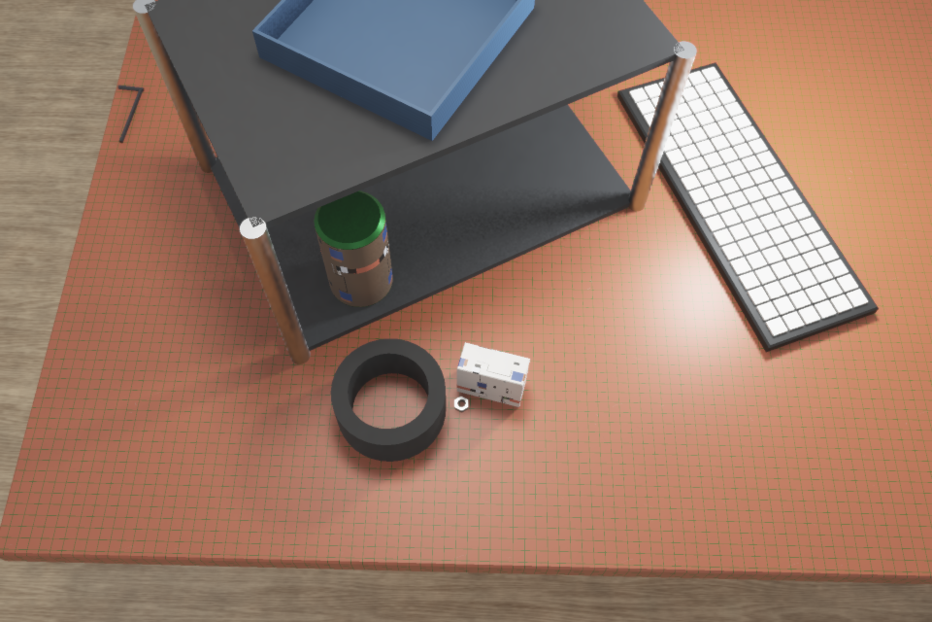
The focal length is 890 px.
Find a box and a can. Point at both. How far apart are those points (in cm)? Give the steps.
Box: pixel (492, 374), depth ≈ 83.1 cm
Can: pixel (355, 249), depth ≈ 81.3 cm
Offset in the image plane ≈ 17.1 cm
Depth offset = 83.1 - 81.3 = 1.8 cm
Total distance = √(offset in the image plane² + depth offset²) = √(17.1² + 1.8²) = 17.2 cm
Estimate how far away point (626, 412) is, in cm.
87.6
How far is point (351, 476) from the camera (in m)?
0.843
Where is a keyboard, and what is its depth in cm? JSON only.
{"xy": [750, 213], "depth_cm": 96.6}
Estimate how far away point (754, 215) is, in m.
0.965
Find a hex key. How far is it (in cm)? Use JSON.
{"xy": [133, 109], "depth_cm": 103.8}
